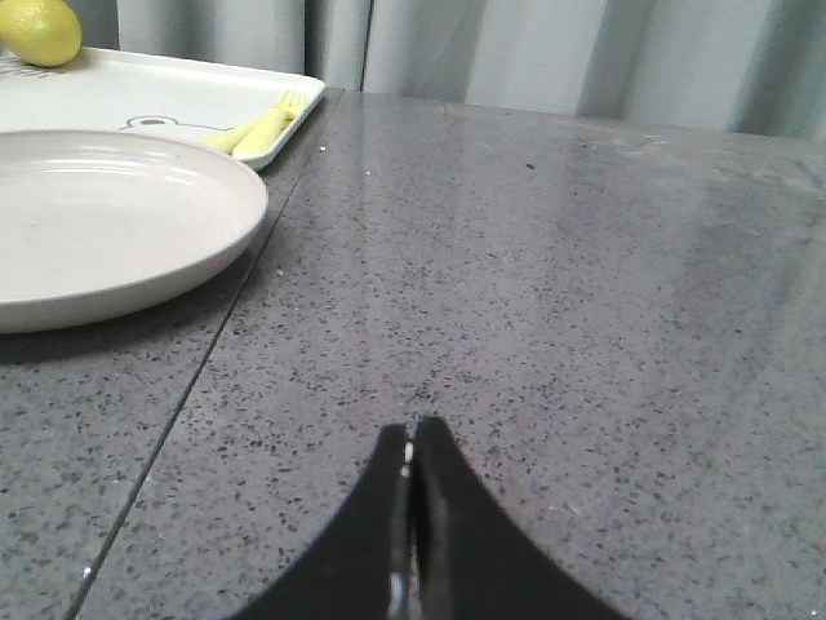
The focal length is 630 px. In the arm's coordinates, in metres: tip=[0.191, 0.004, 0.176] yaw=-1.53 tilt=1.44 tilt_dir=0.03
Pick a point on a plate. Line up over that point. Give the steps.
Plate: pixel (90, 220)
Where the gripper would land: below the image
Gap right in the image ~ -0.164 m
Gap up in the image ~ 0.220 m
Image right, in the arm's axes = (cos(yaw), sin(yaw)) = (cos(-1.53), sin(-1.53)) = (0.041, -0.999)
Image up, in the arm's axes = (-sin(yaw), cos(yaw)) = (0.999, 0.041)
Move = gap right * image right + gap up * image up = -0.164 * (0.041, -0.999) + 0.220 * (0.999, 0.041) = (0.213, 0.173) m
New position = tip + move = (0.191, 0.004) + (0.213, 0.173) = (0.404, 0.177) m
Length of the move = sqrt(0.213**2 + 0.173**2) = 0.274 m
Lined up already (within 0.02 m)? 0.274 >= 0.02, so no
